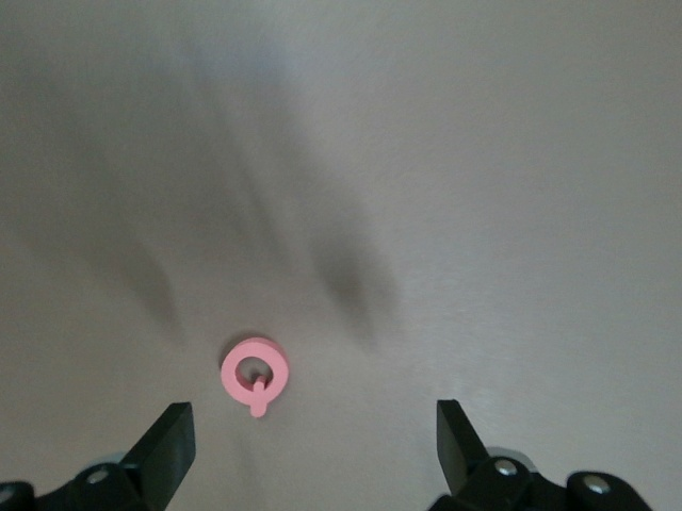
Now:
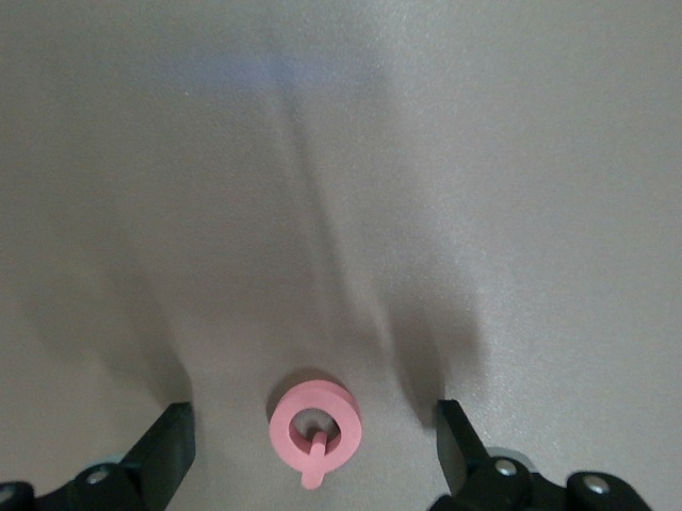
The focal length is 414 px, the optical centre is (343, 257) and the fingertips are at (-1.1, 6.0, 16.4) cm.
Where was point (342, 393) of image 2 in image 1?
[272, 344]
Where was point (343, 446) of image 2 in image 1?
[276, 381]
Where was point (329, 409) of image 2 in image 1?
[263, 356]
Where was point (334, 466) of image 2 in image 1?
[272, 397]
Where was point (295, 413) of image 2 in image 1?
[238, 362]
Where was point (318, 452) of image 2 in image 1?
[259, 389]
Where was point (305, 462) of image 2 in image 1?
[250, 397]
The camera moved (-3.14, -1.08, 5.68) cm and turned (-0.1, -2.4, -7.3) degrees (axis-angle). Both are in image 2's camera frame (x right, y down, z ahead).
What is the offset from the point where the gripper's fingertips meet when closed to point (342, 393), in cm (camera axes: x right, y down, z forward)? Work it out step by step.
In image 1: (272, 344)
Lens distortion: small
With the camera's turn undone = (272, 344) rotated by (0.1, 2.4, 7.3) degrees = (279, 334)
Shift in x = 279 - 342 = -63 px
Pixels from centre = 279 - 343 = -64 px
Depth = (focal length * move right - pixels from centre * move ahead) / shift = (414 * (-3.14) - (-64) * 5.68) / (-63) = (-1299.96 - (-363.52)) / (-63) = -936.44 / (-63) = 14.9 cm
Right of the camera = (x - centre x) * depth / focal length = (342 - 343) * 14.9 / 414 = 0.0 cm
Down from the camera = (y - centre y) * depth / focal length = (393 - 257) * 14.9 / 414 = 4.9 cm
Offset = (right, down, depth) - fingertips = (0.0, 4.9, 14.9) - (-1.1, 6.0, 16.4) = (1.1, -1.1, -1.5) cm
Between the fingers? maybe
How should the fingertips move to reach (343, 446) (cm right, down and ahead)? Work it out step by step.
In image 1: (276, 381)
Lens distortion: small
With the camera's turn undone = (276, 381) rotated by (0.1, 2.4, 7.3) degrees = (279, 371)
Shift in y = 371 - 446 = -75 px
Pixels from centre = 371 - 257 = 114 px
Depth = (focal length * move down - pixels from centre * move ahead) / shift = (414 * (-1.08) - 114 * 5.68) / (-75) = (-447.12 - 647.52) / (-75) = -1094.64 / (-75) = 14.6 cm
Right of the camera = (x - centre x) * depth / focal length = (343 - 343) * 14.6 / 414 = 0.0 cm
Down from the camera = (y - centre y) * depth / focal length = (446 - 257) * 14.6 / 414 = 6.7 cm
Offset = (right, down, depth) - fingertips = (0.0, 6.7, 14.6) - (-1.1, 6.0, 16.4) = (1.1, 0.7, -1.8) cm
Between the fingers? yes
